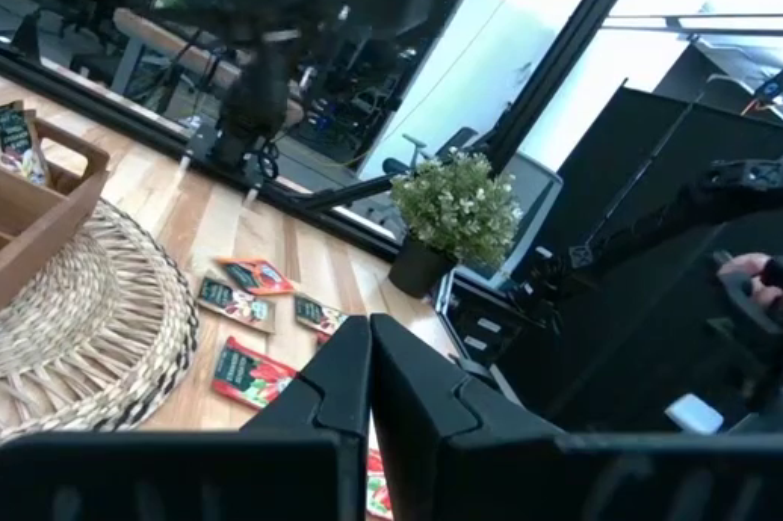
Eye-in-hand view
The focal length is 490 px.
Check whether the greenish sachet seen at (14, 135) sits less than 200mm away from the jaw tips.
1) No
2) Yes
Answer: 1
